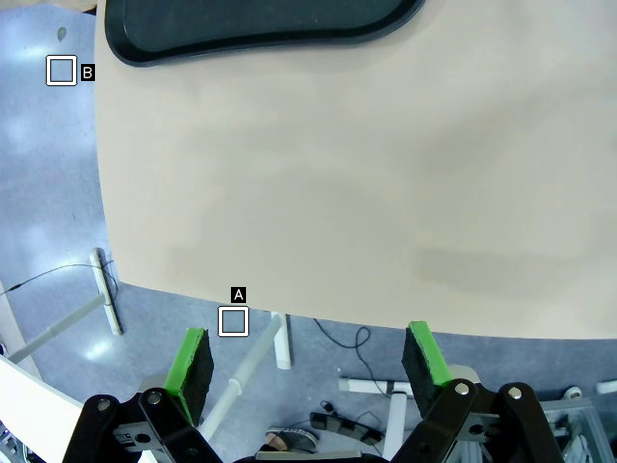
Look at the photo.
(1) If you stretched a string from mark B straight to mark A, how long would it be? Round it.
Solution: About 148 cm
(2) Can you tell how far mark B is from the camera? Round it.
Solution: About 126 cm
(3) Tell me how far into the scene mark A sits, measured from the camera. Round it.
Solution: About 141 cm
